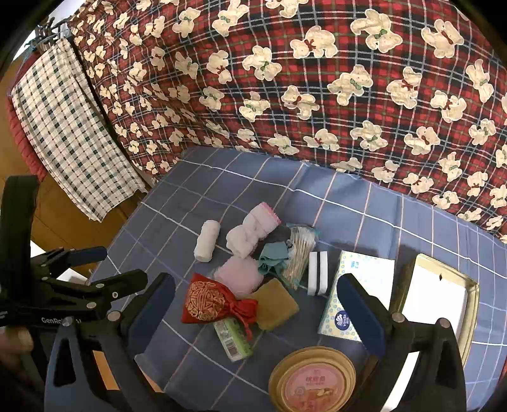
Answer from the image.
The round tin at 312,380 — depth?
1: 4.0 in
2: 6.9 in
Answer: 2
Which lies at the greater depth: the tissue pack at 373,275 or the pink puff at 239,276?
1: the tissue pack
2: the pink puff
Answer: 2
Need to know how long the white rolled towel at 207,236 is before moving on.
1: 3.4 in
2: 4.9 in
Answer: 1
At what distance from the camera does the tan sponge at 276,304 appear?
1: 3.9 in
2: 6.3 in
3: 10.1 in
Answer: 3
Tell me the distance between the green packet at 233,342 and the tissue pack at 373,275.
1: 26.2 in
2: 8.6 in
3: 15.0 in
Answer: 2
